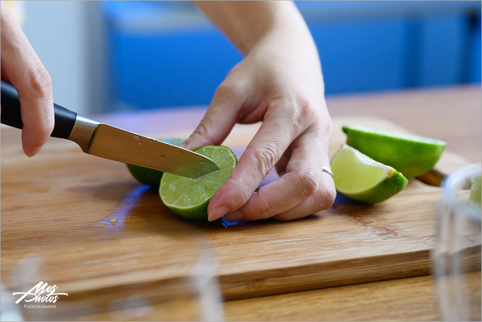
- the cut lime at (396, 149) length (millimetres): 61
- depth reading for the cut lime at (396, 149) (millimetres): 441
